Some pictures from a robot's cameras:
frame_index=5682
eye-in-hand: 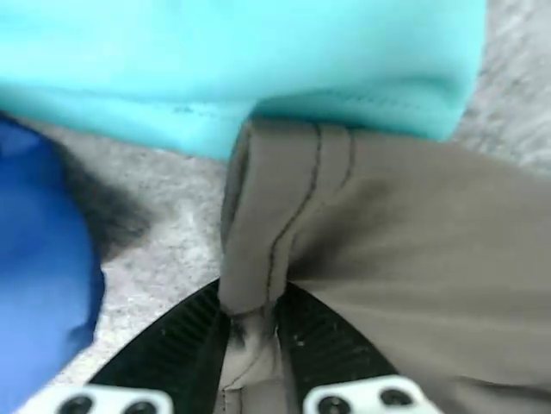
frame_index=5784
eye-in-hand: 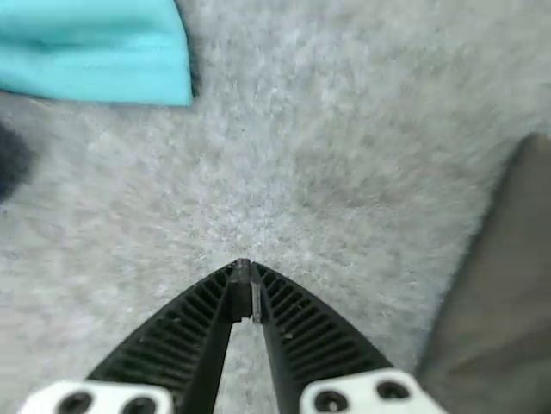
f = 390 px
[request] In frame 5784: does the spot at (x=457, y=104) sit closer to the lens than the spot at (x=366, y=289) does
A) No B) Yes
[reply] B
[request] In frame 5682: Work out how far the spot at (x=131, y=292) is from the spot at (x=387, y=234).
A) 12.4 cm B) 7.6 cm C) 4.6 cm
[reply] B
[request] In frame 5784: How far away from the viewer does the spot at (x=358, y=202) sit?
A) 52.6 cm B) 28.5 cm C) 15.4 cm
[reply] C
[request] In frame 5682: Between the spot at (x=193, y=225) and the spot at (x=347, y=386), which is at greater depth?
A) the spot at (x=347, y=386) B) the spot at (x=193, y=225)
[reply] B
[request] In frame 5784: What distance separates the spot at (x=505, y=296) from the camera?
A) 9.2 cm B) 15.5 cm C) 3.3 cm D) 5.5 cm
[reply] B
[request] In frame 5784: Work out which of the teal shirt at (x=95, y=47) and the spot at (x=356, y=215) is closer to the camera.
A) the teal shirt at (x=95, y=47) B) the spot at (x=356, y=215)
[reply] A
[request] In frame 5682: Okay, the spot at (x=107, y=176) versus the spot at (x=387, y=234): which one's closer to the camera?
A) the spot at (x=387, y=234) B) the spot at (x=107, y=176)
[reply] B
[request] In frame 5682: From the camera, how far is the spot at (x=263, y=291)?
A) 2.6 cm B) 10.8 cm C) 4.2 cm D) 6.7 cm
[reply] B
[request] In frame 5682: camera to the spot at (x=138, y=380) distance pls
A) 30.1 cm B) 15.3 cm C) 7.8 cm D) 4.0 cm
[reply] C
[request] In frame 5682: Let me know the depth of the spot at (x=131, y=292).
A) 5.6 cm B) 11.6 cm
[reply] B
